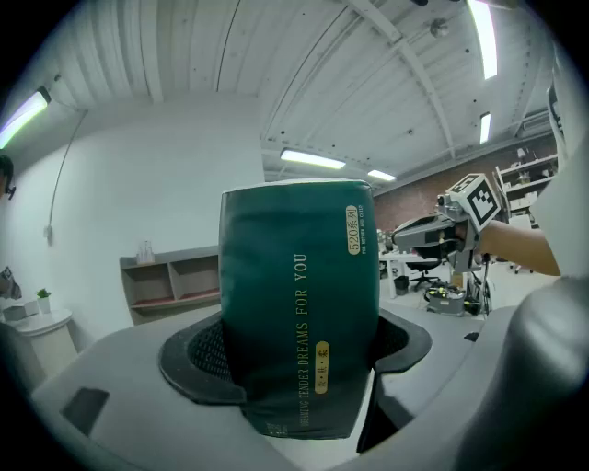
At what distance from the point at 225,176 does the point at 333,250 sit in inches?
43.19

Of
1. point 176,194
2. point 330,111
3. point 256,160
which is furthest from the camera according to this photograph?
point 330,111

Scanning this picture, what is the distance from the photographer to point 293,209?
8.8 cm

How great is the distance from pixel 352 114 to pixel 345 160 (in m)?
1.334

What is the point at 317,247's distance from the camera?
0.085 meters

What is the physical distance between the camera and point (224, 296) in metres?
0.088

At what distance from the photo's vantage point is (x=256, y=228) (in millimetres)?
88

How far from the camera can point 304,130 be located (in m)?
1.837

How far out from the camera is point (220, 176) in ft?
2.965

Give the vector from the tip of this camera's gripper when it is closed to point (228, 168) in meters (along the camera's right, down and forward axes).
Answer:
(-0.523, -0.559, 0.829)

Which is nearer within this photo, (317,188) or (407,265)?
(317,188)

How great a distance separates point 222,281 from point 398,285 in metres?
2.954

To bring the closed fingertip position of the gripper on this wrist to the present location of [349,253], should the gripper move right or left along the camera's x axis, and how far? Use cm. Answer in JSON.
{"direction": "right", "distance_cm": 2.5}

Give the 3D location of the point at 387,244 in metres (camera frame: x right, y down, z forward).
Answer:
(1.701, 0.171, 2.315)

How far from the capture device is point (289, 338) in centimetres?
8.1

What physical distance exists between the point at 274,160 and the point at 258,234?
2.786 m

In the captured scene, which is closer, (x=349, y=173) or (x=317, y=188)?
(x=317, y=188)

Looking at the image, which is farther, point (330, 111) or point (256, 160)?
point (330, 111)

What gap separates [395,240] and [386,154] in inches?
144.56

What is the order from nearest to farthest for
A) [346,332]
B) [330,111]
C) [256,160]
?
1. [346,332]
2. [256,160]
3. [330,111]

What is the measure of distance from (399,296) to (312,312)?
9.711ft

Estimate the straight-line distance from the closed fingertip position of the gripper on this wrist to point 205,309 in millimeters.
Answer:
975

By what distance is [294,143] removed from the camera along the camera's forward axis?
2.111 m

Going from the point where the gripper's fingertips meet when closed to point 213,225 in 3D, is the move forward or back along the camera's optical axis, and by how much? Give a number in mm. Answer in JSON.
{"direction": "forward", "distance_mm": 742}

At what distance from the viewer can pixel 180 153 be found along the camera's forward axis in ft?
2.530

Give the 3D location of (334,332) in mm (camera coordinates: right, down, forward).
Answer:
(25, 65, 80)

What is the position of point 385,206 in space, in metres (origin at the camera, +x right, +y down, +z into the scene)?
(3.402, -1.100, 4.758)
